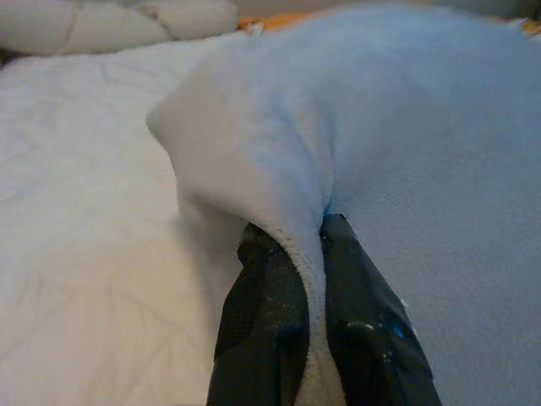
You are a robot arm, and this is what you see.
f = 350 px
How much further from the camera does point (124, 224) appear to be than point (335, 131) (centimeters)? Answer: 29.4
How far are point (124, 224) and point (297, 309) from each other (centimeters)? Answer: 38.4
From this vantage point, how far off is point (102, 184) (centimeters)? Answer: 46.4
Which has the larger depth value, point (198, 373) or point (297, 309)? Answer: point (198, 373)
Which of point (76, 166) and point (349, 140) is the camera farther from? Answer: point (76, 166)
dist point (102, 184) to point (349, 140) (centimeters)? Answer: 44.0
